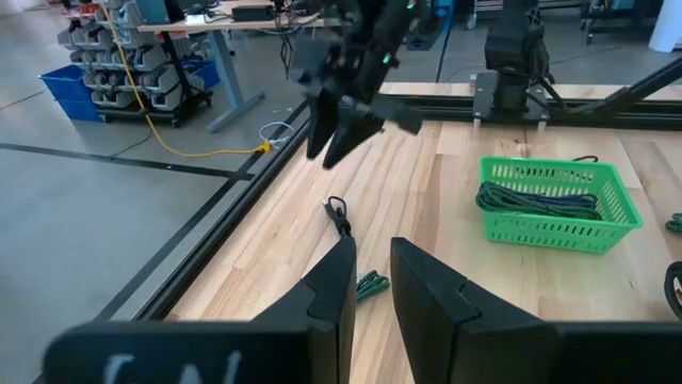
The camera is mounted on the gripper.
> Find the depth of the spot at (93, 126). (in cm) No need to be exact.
308
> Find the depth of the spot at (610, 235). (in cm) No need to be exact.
36
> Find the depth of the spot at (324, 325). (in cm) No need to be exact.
6
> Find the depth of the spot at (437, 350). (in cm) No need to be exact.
7
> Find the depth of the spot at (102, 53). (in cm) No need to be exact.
266
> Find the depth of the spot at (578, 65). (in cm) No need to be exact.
276
